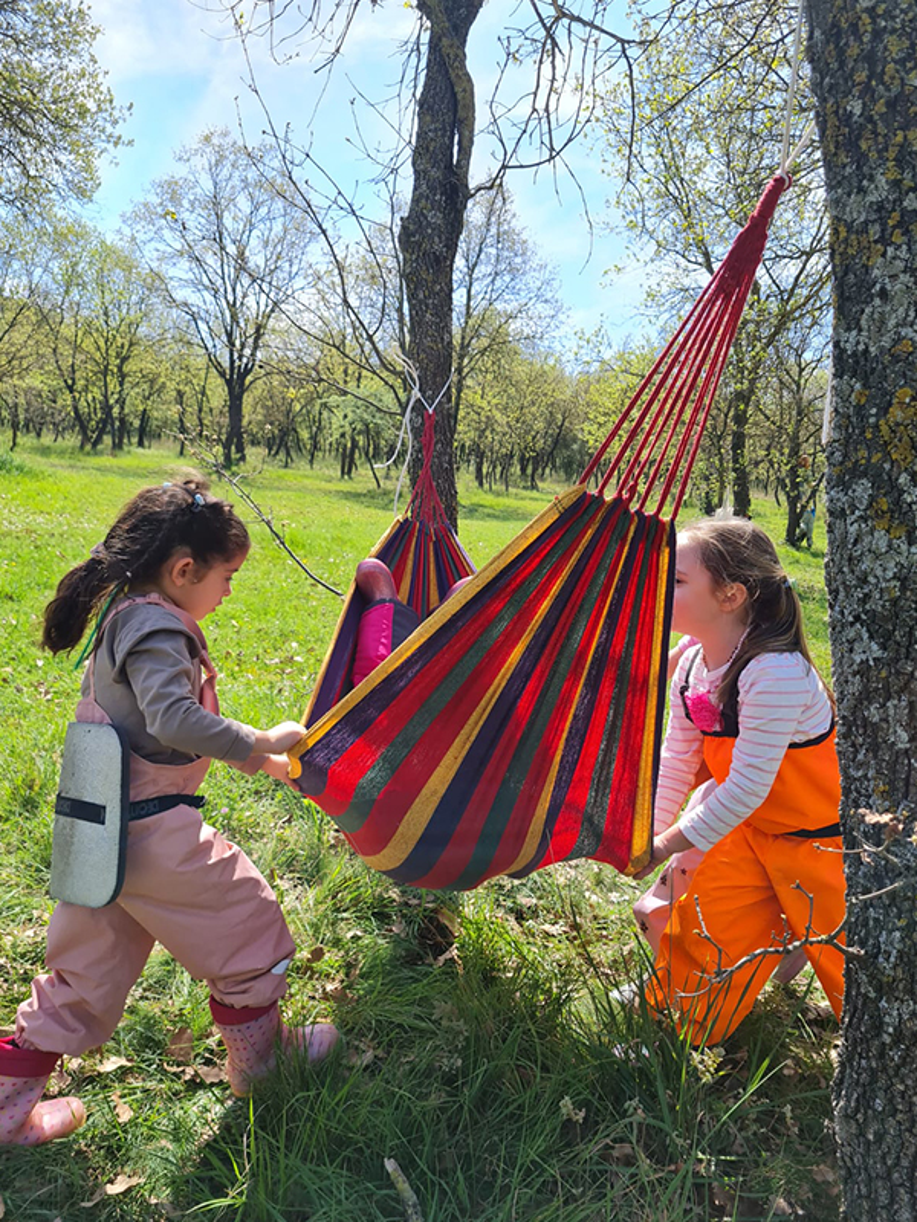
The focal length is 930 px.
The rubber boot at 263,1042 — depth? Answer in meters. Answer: That's 1.503 m.
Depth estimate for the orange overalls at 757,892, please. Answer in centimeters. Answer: Maybe 156.8 cm.
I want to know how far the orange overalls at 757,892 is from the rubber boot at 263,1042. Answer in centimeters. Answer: I'd say 85.4 cm.
